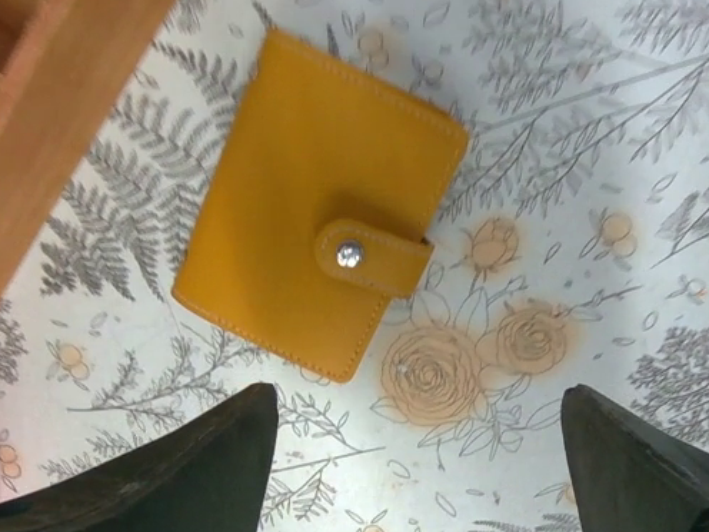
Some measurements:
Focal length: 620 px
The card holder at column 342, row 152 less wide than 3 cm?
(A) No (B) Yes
A
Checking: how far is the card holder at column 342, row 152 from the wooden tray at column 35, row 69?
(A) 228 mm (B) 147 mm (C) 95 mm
C
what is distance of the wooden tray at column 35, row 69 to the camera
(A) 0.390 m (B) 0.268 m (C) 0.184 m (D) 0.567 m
C
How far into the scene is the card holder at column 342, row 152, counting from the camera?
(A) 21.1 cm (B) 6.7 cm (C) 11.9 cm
A
